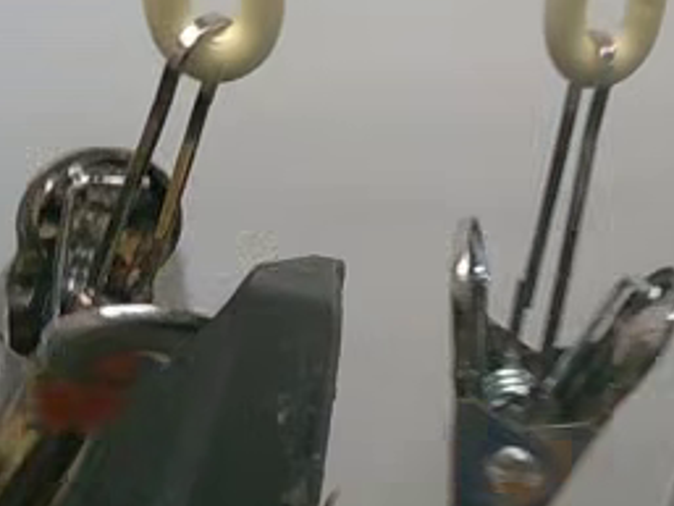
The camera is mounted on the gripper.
### depth of point (140, 407)
[A] 16.1 centimeters
[B] 7.7 centimeters
[C] 5.3 centimeters
[D] 11.1 centimeters
B

### Estimate, in the real 3D scene, the distance from point (295, 426) to point (302, 502). Measure in centimetres.
0.7 centimeters

### I want to know how far point (224, 457) is from the camera.
[A] 6.9 centimeters
[B] 4.3 centimeters
[C] 17.4 centimeters
[D] 10.9 centimeters
A

### Point (302, 502) — depth?
[A] 3.1 centimeters
[B] 6.7 centimeters
B

### Estimate depth: point (295, 426).
[A] 7.3 centimeters
[B] 3.9 centimeters
A

### Point (302, 399) is how far from the camera?
[A] 1.7 centimeters
[B] 16.1 centimeters
[C] 3.6 centimeters
[D] 7.6 centimeters
D

### Tell me the distance from the viewpoint to point (287, 391).
[A] 0.8 centimeters
[B] 7.7 centimeters
[C] 3.6 centimeters
[D] 1.7 centimeters
B

